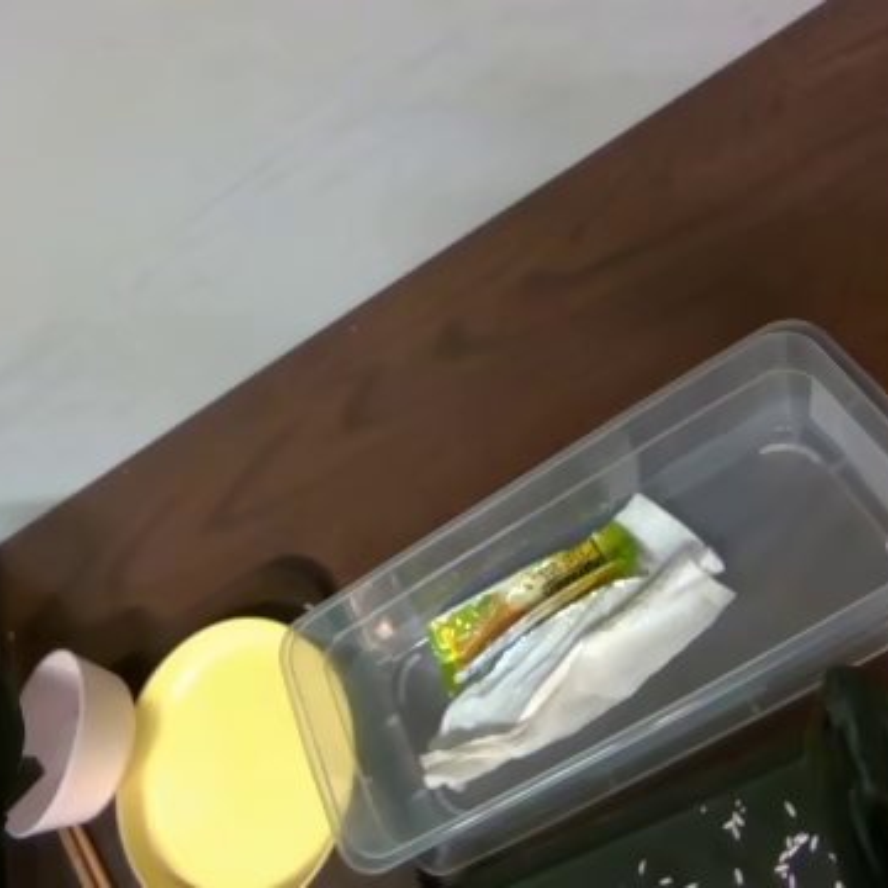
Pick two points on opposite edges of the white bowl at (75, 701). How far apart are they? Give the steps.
Actual span ≈ 10.2 cm
Opposite edges: (64, 825), (83, 661)
Span in pixels = √((83 − 64)² + (825 − 661)²) = 165 px
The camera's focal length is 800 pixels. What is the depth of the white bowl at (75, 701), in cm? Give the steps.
Distance from the camera = focal length × actual span / span in pixels = 800 × 10.2 / 165 = 49.5 cm
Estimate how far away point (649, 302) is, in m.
0.53
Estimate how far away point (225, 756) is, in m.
0.53
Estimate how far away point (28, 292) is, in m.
0.54
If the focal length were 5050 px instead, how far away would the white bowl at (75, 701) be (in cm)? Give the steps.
Distance from the camera = focal length × actual span / span in pixels = 5050 × 10.2 / 165 = 312.2 cm
